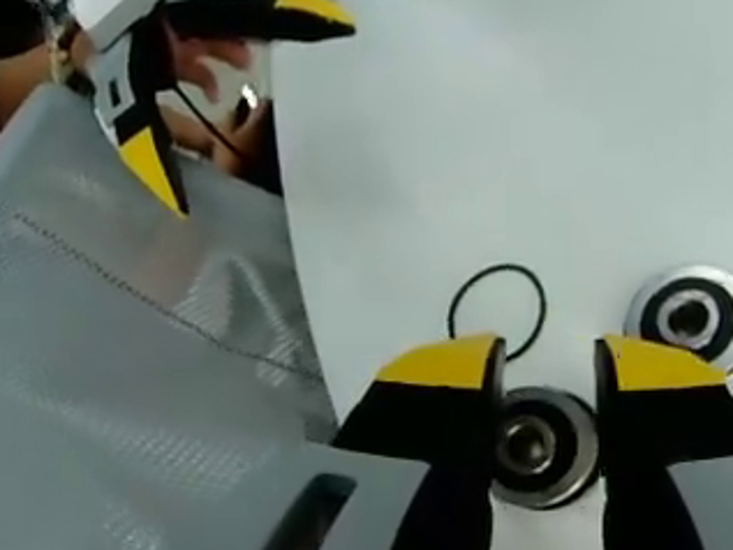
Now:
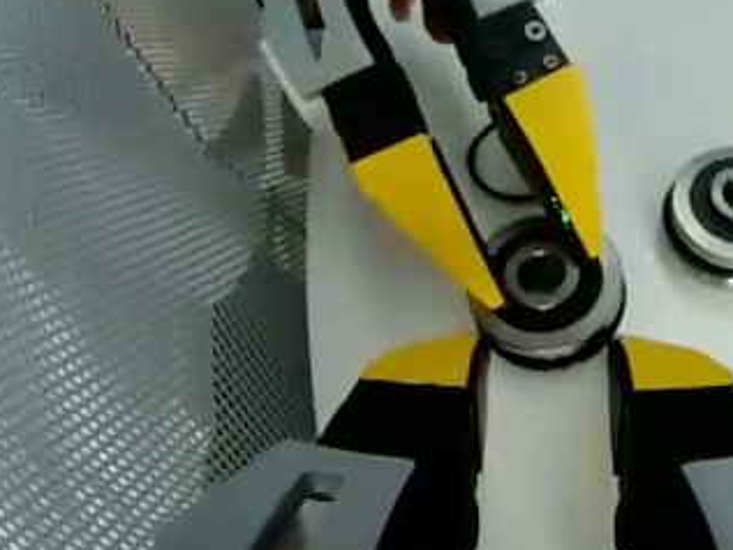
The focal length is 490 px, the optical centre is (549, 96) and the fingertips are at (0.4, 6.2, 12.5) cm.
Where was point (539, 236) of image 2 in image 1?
[519, 411]
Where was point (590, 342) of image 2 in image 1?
[574, 493]
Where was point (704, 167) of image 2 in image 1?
[648, 301]
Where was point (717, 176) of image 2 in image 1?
[661, 309]
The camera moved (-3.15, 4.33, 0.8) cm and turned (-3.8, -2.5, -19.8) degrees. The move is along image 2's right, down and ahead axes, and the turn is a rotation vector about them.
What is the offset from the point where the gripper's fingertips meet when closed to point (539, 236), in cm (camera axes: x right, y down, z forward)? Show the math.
Same point in image 1: (519, 411)
Lens distortion: too large to triangulate
Estimated depth ≈ 13.1 cm
Right of the camera ≈ -0.3 cm
Down from the camera ≈ 3.9 cm
From the fingertips = (right, down, depth) - fingertips = (-0.3, 3.9, 13.1) - (0.4, 6.2, 12.5) = (-0.7, -2.3, 0.6) cm
Would the fingertips close on that exact spot? no
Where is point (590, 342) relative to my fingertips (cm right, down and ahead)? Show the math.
Same point in image 1: (574, 493)
Lens distortion: too large to triangulate
Estimated depth ≈ 11.4 cm
Right of the camera ≈ 1.1 cm
Down from the camera ≈ 6.3 cm
From the fingertips = (right, down, depth) - fingertips = (1.1, 6.3, 11.4) - (0.4, 6.2, 12.5) = (0.7, 0.1, -1.1) cm
Would the fingertips close on that exact spot? yes
